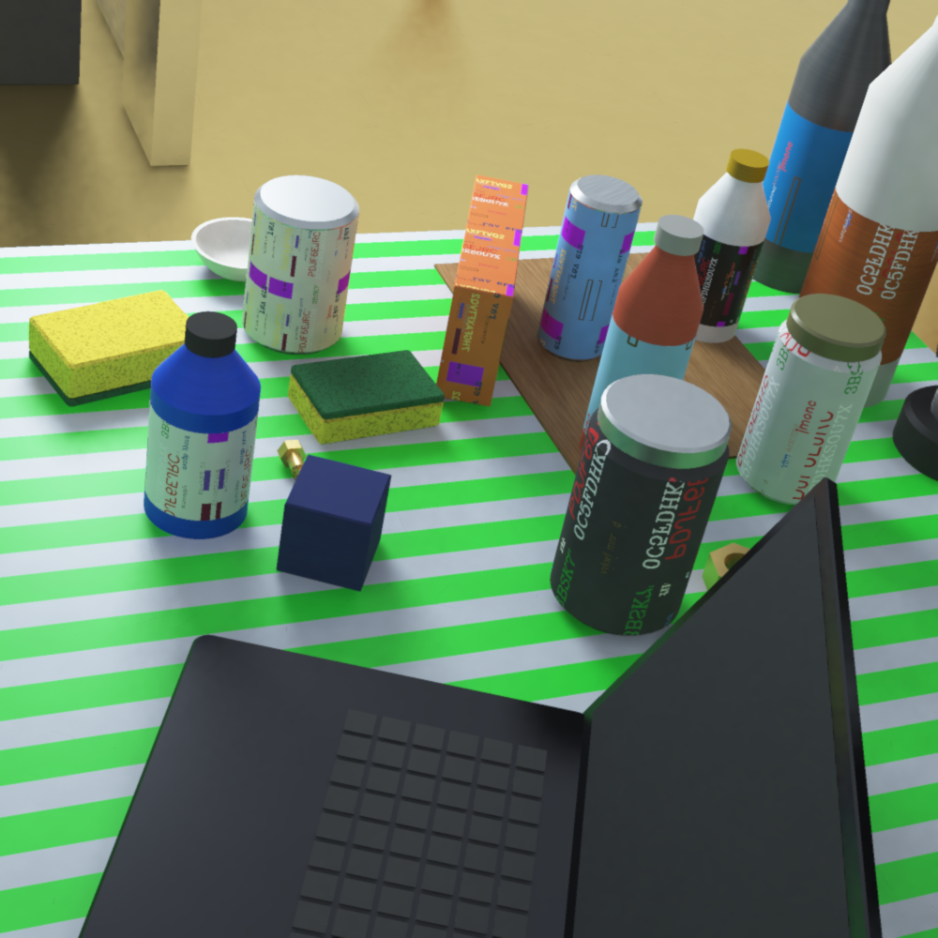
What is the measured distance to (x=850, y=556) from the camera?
3.658 feet

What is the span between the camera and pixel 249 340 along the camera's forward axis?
1.203m

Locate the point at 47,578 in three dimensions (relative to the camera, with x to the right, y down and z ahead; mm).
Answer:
(-247, 64, 967)

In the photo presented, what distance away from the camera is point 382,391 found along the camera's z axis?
1130mm

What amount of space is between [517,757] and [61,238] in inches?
71.39

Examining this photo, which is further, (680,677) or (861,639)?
(861,639)

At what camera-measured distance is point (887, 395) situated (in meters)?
1.292

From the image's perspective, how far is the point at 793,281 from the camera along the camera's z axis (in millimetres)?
1392

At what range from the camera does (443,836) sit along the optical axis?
845 mm

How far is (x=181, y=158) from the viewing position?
2.749 m

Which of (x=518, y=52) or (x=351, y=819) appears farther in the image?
(x=518, y=52)

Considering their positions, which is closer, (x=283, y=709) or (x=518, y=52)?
(x=283, y=709)

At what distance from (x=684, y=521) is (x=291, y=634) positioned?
0.238 metres

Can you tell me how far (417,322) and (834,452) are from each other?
33.6 cm

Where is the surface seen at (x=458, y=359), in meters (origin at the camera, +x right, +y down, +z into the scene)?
(-0.008, -0.077, 1.160)

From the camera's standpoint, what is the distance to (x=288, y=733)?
2.902 ft

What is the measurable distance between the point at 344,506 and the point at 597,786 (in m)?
0.232

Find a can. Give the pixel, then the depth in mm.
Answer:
[299, 264], 1148 mm

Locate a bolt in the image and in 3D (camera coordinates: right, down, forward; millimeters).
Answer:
(292, 456), at (-116, -8, 1080)
